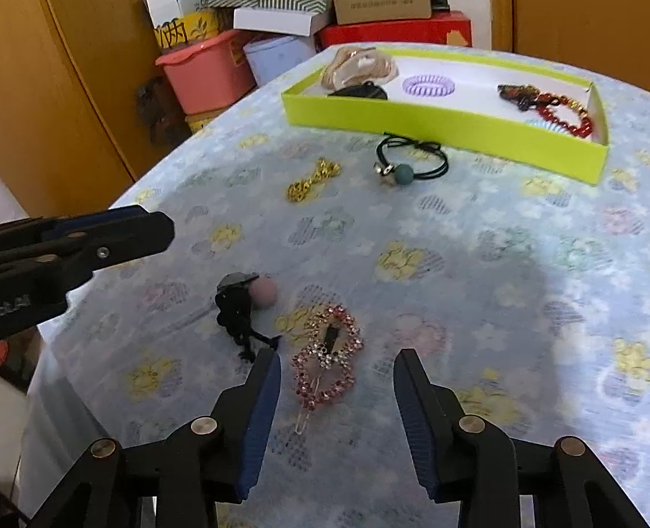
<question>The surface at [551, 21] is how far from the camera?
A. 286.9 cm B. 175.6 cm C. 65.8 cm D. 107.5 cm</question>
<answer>C.</answer>
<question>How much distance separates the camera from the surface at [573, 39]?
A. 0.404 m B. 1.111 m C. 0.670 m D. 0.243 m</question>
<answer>C.</answer>
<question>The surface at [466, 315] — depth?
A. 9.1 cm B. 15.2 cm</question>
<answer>B.</answer>
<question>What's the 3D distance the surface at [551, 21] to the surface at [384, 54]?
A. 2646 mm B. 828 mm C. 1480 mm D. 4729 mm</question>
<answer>B.</answer>
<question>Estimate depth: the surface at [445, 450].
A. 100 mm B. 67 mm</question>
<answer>B.</answer>
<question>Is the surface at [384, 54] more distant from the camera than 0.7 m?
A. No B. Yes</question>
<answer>A.</answer>
